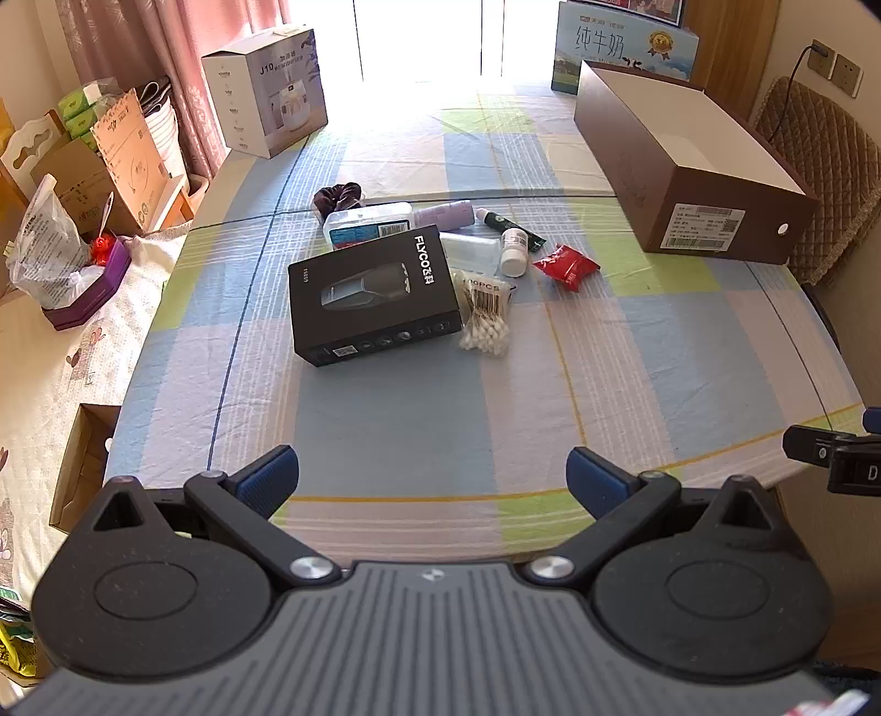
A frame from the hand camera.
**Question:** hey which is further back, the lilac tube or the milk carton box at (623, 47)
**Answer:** the milk carton box

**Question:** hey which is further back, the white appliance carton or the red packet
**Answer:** the white appliance carton

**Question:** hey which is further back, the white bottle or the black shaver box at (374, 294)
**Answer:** the white bottle

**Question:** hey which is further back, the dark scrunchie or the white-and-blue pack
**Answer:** the dark scrunchie

